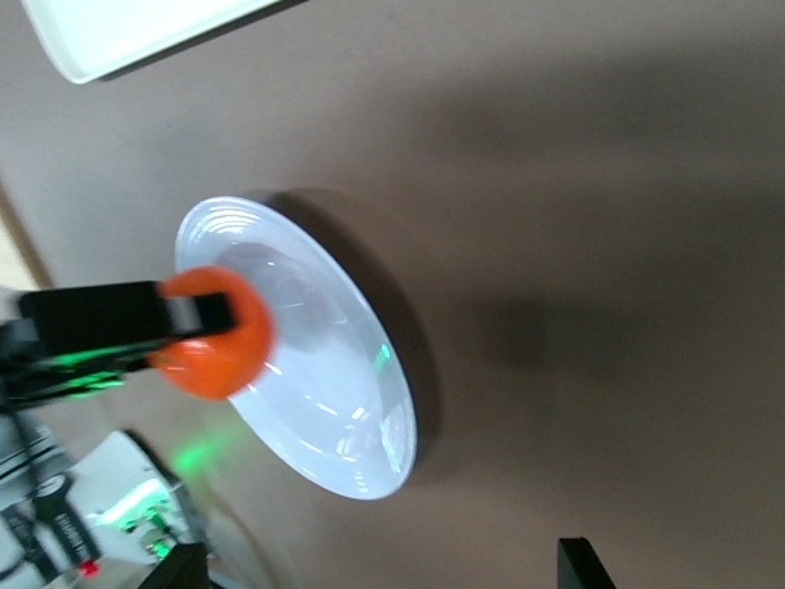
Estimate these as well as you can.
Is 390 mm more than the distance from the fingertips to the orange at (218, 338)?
Yes
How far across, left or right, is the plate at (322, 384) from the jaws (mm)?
left 57
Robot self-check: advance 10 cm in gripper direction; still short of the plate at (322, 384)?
Yes
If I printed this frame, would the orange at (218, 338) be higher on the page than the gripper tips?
Yes
